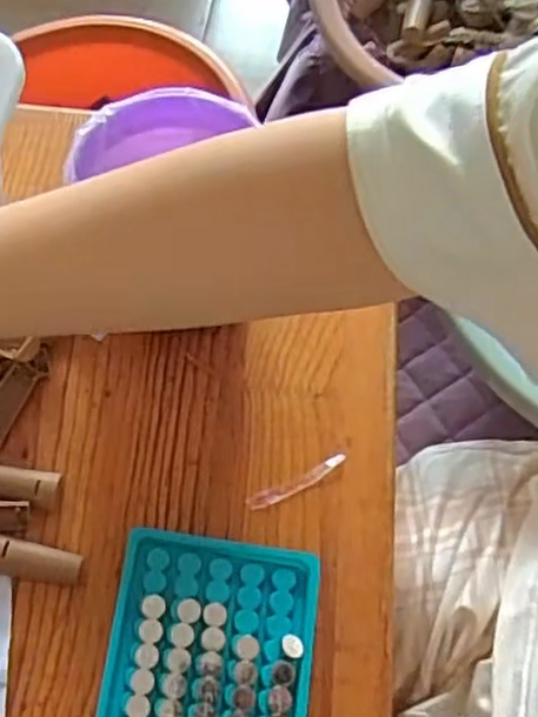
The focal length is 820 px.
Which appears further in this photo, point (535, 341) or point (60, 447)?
point (60, 447)

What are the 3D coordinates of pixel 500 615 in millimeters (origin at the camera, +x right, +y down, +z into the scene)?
(117, 134, 438)

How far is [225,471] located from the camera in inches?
17.33

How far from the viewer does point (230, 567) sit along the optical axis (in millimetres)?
402

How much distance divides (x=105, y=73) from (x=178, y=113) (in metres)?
0.436

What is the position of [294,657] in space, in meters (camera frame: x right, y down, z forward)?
(0.011, 0.140, 0.380)

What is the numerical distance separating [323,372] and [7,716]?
0.245m

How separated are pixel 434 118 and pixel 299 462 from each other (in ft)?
0.727

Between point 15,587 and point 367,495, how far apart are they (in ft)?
0.622

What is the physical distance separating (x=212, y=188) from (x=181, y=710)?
9.31 inches

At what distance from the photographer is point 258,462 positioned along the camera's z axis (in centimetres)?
44.5

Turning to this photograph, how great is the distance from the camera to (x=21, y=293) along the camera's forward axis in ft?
0.948

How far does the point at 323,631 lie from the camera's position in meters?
0.406

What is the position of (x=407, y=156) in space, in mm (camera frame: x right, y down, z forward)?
(43, -64, 273)

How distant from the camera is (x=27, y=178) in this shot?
1.668 feet

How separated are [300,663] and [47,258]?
0.223 meters

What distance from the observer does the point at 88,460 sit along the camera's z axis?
433 mm

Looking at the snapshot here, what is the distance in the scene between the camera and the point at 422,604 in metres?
0.446

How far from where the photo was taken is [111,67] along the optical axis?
82.1cm

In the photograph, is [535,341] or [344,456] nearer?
[535,341]
